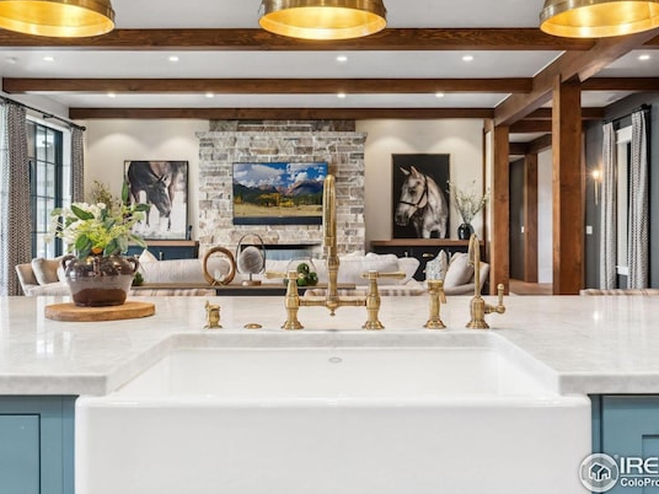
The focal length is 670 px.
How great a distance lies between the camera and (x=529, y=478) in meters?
1.00

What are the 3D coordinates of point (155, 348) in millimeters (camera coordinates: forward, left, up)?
(1362, 355, -207)

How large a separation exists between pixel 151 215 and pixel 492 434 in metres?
9.40

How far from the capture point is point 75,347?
1.31 metres

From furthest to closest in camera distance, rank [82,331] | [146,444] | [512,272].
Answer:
[512,272] > [82,331] > [146,444]

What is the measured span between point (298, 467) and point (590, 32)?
1.56 meters

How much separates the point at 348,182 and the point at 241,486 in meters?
8.80

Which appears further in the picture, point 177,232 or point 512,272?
point 512,272

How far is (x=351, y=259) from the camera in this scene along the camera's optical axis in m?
5.52

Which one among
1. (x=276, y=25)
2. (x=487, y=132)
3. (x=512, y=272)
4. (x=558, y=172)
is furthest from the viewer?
(x=512, y=272)

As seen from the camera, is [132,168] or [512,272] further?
[512,272]

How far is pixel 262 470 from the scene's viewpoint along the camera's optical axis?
101 cm

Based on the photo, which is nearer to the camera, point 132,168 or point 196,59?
point 196,59

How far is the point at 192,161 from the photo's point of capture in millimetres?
10028

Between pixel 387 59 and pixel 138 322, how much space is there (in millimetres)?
5634

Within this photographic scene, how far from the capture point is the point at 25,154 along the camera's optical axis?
769cm

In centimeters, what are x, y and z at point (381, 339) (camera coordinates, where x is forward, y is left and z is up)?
(148, -12, -21)

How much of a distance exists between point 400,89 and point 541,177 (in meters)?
5.62

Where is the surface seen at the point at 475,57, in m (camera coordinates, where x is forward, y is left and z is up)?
(6.67, -1.46, 1.90)

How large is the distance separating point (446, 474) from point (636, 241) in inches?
308

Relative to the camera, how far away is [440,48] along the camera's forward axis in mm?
5822

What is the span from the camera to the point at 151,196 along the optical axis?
9.93 metres

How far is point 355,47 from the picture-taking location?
18.2 feet
